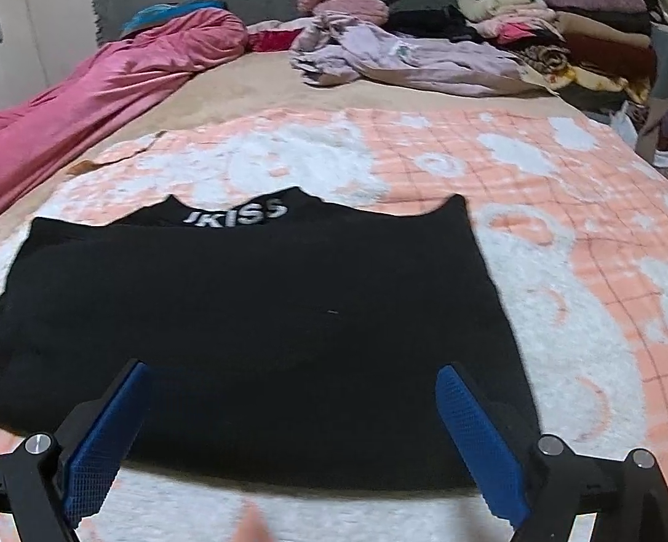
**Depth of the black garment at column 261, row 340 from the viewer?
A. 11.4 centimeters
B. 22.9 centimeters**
B.

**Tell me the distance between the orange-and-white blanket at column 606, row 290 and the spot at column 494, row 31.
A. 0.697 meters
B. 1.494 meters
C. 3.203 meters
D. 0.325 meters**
B.

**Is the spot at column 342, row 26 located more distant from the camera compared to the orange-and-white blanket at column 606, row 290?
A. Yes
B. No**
A.

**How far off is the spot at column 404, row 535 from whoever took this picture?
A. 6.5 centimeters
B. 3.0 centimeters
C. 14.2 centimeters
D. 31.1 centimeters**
C.

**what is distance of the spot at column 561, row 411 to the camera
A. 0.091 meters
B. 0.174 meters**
B.

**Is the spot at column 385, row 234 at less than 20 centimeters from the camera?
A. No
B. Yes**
A.

